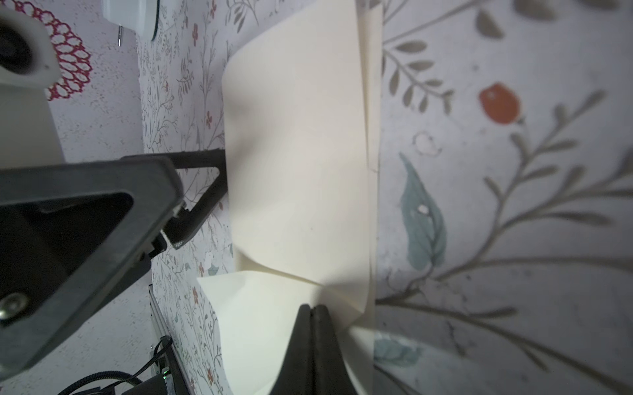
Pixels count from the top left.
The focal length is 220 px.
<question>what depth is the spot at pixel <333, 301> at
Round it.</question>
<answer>9 centimeters</answer>
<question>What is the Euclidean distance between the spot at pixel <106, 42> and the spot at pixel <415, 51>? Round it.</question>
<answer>71 centimeters</answer>
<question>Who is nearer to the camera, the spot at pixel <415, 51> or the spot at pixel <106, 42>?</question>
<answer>the spot at pixel <415, 51></answer>
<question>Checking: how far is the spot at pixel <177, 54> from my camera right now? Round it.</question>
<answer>24 centimeters</answer>
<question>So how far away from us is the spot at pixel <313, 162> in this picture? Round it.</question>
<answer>9 centimeters</answer>
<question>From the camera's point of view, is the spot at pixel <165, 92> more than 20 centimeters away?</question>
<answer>yep</answer>
